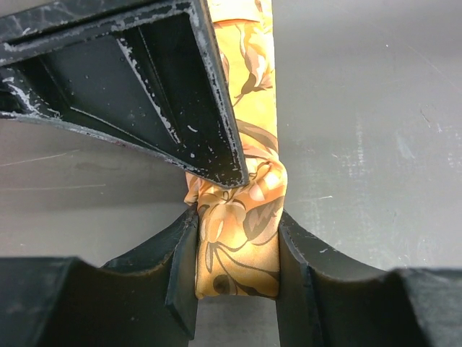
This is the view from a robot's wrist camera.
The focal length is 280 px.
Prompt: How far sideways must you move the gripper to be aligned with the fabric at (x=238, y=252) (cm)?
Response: right 0.1

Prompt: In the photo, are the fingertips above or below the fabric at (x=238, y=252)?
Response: above

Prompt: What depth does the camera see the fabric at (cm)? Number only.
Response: 11.1

